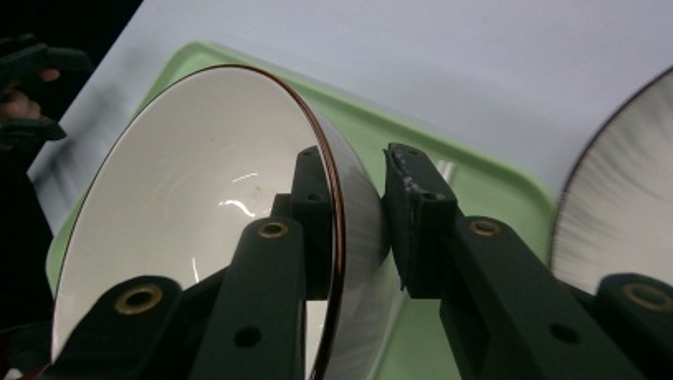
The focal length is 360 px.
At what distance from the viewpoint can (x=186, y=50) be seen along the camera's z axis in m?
0.356

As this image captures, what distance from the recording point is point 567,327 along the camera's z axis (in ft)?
0.163

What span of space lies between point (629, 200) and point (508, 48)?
3.91 inches

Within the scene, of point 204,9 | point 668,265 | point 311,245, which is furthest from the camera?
point 204,9

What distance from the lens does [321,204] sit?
0.078m

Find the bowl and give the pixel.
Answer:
(195, 195)

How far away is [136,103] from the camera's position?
403mm

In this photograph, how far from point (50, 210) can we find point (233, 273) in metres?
0.485

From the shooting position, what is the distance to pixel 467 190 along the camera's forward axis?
0.170m

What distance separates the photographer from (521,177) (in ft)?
0.497

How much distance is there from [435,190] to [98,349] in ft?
0.221

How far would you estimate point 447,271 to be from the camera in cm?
7.9

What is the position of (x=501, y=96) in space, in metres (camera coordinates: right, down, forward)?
(0.084, -0.047, 0.181)

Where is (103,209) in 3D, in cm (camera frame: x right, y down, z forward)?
(-11.4, 0.9, 17.5)

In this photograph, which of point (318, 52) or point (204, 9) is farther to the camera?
point (204, 9)

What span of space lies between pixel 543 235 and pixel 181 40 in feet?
1.331

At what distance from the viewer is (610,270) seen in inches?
4.93

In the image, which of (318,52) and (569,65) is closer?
(569,65)
